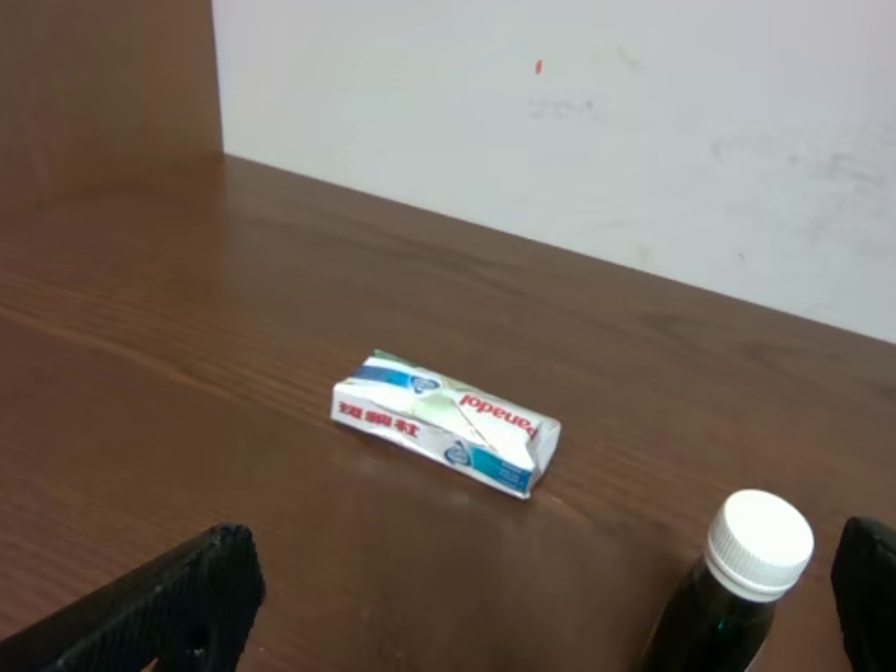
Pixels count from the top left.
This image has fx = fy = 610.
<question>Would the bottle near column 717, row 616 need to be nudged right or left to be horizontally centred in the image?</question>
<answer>Left.</answer>
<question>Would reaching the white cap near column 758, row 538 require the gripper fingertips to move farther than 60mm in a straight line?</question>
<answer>Yes.</answer>
